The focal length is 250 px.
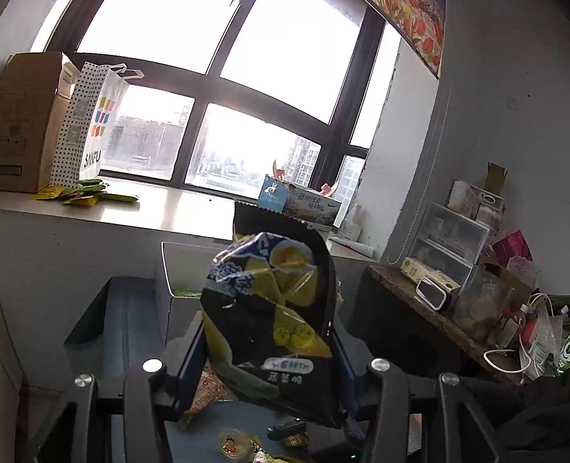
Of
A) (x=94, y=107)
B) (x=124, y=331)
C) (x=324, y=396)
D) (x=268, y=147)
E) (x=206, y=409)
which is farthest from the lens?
(x=268, y=147)

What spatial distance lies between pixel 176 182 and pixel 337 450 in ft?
3.61

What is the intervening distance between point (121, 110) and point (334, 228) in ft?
3.75

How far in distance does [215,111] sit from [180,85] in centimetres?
20.7

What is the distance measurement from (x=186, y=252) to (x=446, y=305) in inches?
31.77

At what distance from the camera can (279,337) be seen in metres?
0.09

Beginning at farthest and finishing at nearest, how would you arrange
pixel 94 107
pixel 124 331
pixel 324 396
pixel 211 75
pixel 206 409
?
pixel 211 75 → pixel 94 107 → pixel 124 331 → pixel 206 409 → pixel 324 396

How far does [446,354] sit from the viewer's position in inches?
36.94

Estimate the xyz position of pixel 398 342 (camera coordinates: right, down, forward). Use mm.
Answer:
(714, 661, 1317)

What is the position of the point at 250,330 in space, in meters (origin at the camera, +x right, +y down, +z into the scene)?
(-0.013, 0.037, 0.087)

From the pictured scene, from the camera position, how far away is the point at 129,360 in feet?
1.00

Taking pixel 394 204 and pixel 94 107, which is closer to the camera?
pixel 94 107

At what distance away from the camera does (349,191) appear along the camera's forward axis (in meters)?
1.25

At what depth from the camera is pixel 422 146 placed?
87.4 cm

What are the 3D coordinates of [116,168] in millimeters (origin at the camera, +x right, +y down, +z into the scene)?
(-711, -290, 876)

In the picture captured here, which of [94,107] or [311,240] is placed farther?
[94,107]

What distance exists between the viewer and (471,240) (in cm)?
83.9

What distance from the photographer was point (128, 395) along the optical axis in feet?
0.17

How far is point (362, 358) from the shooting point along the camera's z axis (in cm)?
8.1

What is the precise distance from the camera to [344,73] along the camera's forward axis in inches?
47.19

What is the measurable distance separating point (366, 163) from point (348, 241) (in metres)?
0.40

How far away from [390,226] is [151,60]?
1.23 metres
